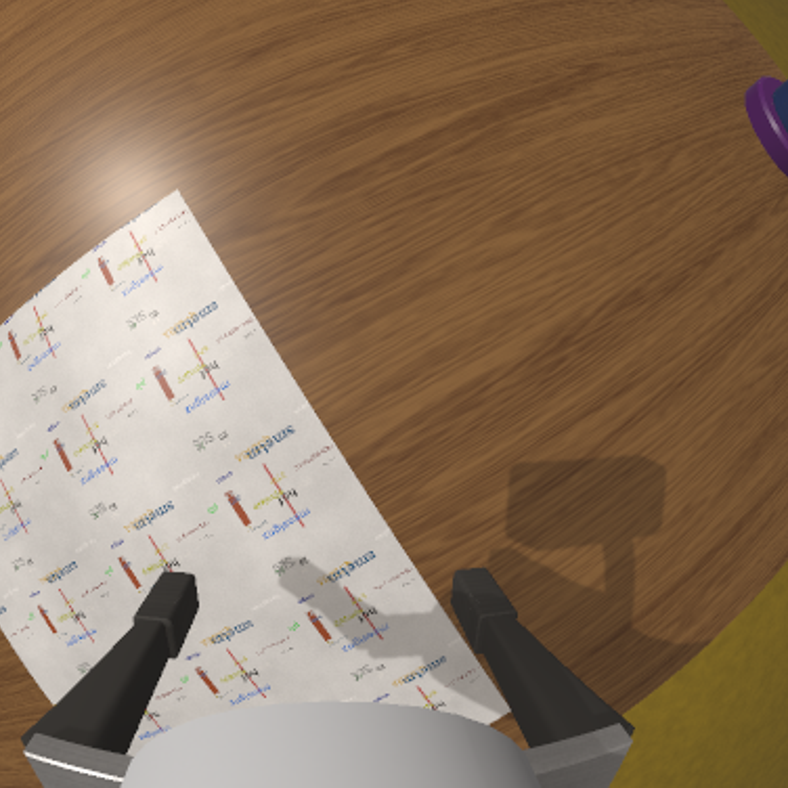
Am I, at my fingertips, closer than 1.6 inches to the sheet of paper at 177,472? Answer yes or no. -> no
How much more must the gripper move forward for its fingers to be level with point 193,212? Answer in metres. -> ~0.084 metres
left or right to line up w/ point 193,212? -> left
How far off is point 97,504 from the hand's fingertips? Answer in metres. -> ~0.120 metres
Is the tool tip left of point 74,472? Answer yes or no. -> no
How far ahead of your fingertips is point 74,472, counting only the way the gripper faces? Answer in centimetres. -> ~6.6 centimetres
